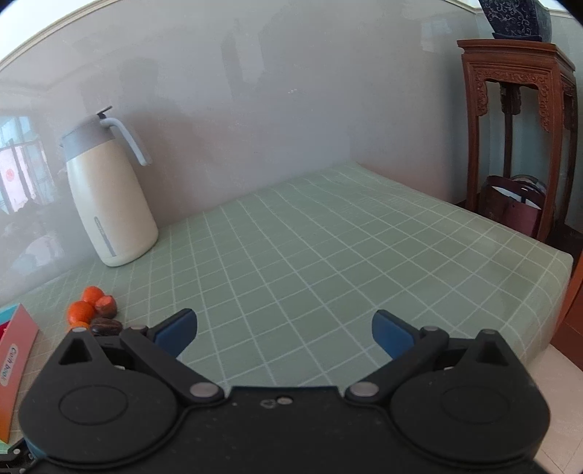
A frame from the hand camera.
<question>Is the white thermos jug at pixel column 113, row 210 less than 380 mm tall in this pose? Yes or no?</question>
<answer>yes</answer>
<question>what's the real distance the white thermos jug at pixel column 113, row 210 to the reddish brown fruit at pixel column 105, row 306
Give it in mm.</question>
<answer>168</answer>
